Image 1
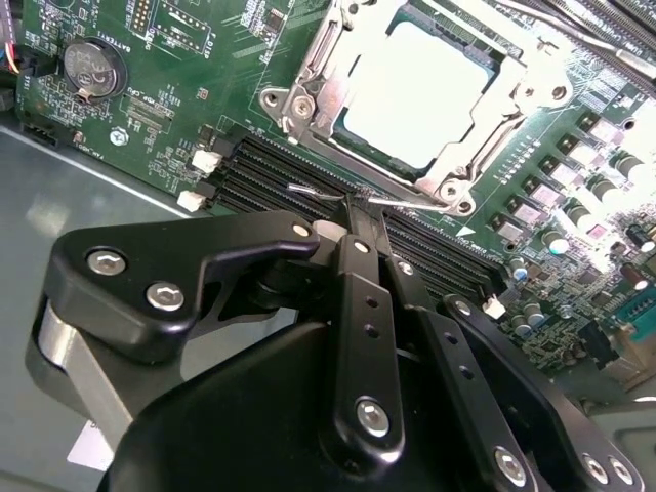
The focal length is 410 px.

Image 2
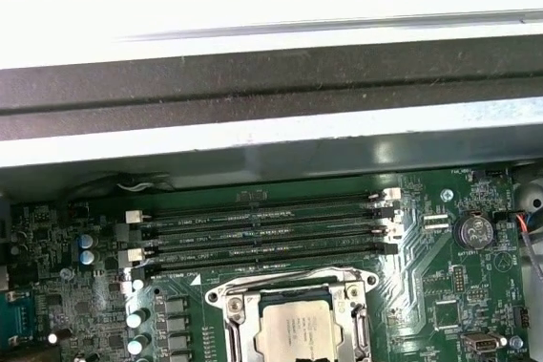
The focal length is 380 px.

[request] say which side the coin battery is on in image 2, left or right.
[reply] Right
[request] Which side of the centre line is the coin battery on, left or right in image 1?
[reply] Left
